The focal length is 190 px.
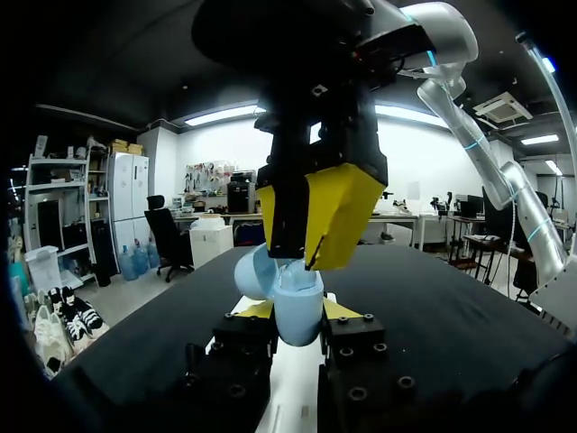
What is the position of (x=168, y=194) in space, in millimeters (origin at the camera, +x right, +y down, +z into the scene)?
(-2597, -639, 3002)

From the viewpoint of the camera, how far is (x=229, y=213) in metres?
2.705

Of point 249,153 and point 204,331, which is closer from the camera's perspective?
point 204,331

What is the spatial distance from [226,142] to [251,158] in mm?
626

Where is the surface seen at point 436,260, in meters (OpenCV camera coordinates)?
(0.407, 0.099, 0.462)

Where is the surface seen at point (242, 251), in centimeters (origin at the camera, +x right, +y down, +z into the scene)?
(-20.9, 8.4, 64.3)

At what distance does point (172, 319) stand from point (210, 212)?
118.84 inches

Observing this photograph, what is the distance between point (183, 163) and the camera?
10.349 feet

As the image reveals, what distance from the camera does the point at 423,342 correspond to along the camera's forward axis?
0.564 feet

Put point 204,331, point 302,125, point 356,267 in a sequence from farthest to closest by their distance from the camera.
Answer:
point 356,267, point 204,331, point 302,125

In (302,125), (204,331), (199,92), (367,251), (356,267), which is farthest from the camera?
(199,92)

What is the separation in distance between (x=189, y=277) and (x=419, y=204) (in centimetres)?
291.8

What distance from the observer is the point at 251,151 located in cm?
301.6

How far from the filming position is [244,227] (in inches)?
108.27

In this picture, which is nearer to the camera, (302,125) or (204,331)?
(302,125)

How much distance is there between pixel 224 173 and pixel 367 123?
3.460 m

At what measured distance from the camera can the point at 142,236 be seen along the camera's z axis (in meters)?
2.429

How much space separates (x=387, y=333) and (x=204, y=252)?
7.447ft

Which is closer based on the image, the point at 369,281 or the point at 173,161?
the point at 369,281

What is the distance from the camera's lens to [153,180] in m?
2.590

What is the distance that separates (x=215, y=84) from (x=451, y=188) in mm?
4750

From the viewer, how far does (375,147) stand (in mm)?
64

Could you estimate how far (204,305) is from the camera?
27.9cm
